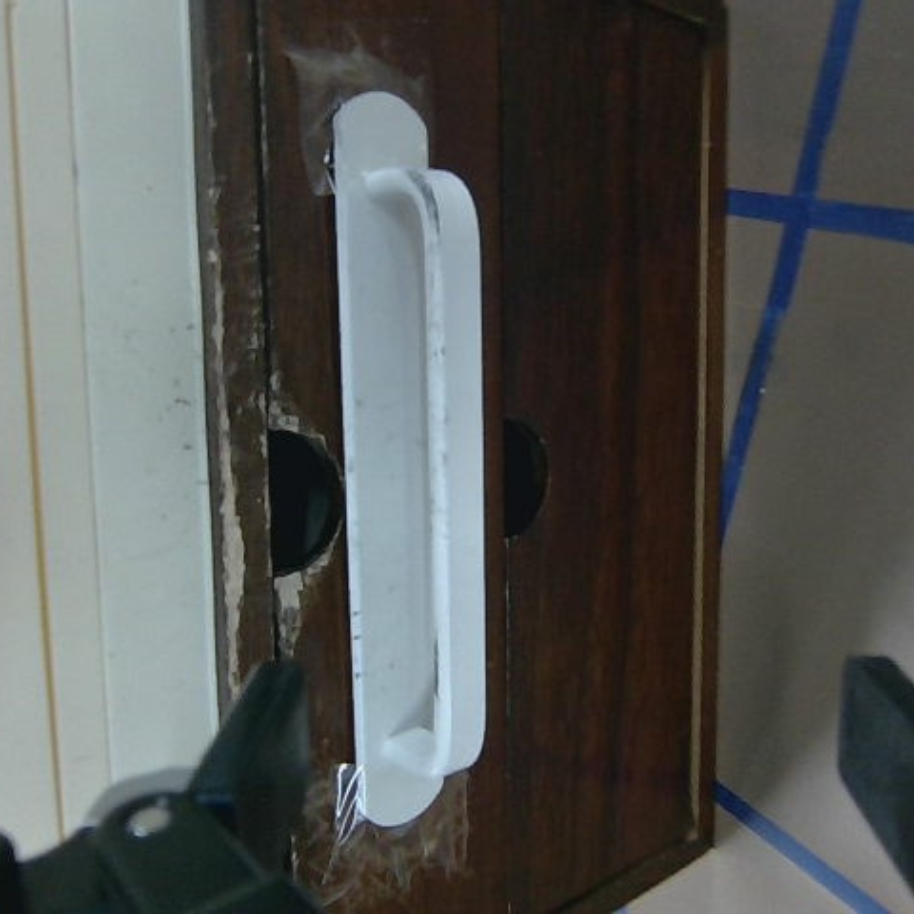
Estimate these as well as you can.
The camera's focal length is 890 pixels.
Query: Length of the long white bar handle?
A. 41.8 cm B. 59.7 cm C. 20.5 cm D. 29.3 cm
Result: C. 20.5 cm
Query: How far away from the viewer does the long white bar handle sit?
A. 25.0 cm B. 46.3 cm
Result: A. 25.0 cm
